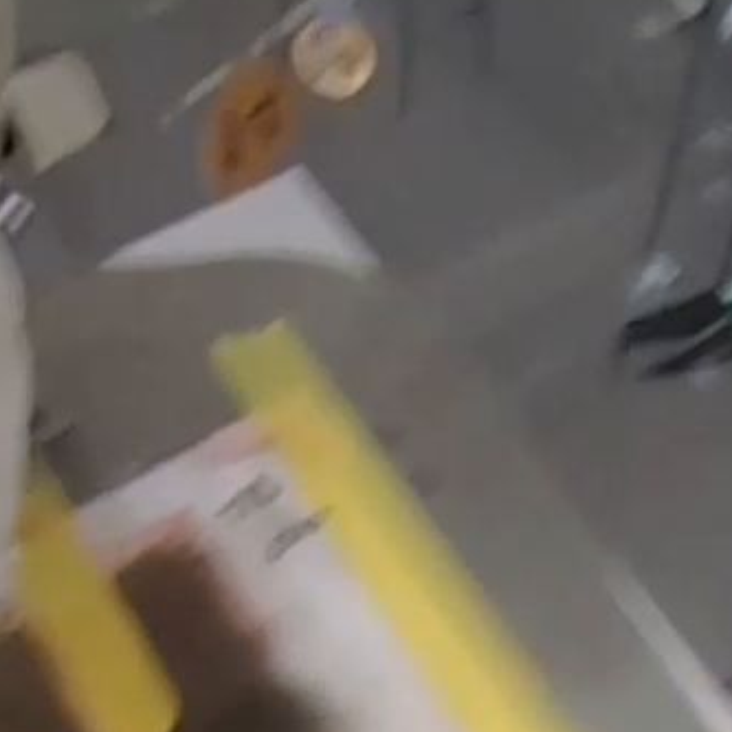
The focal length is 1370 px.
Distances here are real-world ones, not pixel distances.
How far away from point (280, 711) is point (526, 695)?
65 millimetres

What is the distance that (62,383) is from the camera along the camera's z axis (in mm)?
393

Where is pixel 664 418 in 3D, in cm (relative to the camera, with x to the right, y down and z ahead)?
(9.0, 1.6, 40.8)

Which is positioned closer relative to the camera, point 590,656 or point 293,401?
point 590,656

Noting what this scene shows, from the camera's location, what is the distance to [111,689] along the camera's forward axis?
35.2 centimetres

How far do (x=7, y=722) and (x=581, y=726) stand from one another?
0.147 metres

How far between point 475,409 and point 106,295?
0.114m

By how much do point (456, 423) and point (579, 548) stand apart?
5.3 centimetres

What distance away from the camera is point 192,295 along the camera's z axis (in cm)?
42.1

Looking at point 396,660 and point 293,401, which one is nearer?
point 396,660

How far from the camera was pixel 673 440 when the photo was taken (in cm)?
40.5

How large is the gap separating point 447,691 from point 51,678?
0.337ft

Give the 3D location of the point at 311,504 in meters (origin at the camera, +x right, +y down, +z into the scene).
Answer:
(-0.016, 0.040, 0.391)

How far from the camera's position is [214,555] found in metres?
0.380

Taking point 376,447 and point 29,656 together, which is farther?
point 376,447

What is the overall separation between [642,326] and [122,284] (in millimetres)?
160

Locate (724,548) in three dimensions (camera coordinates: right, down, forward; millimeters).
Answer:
(103, 52, 386)

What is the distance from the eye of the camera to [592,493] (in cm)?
39.4

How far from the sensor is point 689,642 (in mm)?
369

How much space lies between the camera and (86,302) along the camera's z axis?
401mm

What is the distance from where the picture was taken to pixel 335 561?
38.4cm
